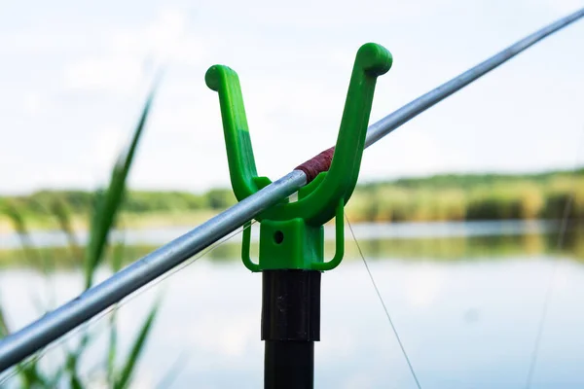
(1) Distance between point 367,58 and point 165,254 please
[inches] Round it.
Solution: 4 in
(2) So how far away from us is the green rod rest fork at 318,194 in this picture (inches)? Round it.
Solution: 17 in
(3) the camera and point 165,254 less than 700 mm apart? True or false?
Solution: true
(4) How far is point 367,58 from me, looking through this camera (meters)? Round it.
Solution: 0.43 m
